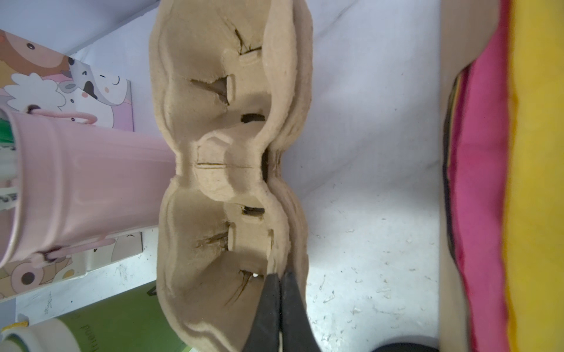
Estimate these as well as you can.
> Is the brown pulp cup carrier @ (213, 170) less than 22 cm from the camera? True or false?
true
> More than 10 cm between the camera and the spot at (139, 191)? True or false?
true
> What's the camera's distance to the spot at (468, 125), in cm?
8.0 cm
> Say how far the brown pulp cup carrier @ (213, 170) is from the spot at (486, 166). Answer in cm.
11.9 cm
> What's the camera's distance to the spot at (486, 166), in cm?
7.8 cm
